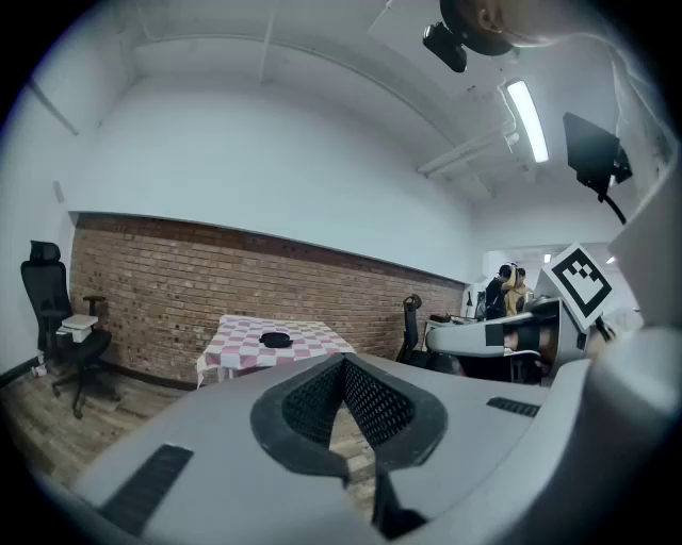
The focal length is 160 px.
Seen from the camera, pixel 423,145 lies at a depth of 1.72 m.
The depth offset of pixel 454,240 relative to pixel 353,226 is 0.84 m.
Going straight from pixel 297,179 to pixel 353,226 covers 0.63 m.
In terms of distance to the camera, between pixel 375,304 and pixel 297,179 the larger belongs to pixel 375,304.
The distance from the camera to pixel 460,249 exceeds that to pixel 384,142 by 0.77 m.
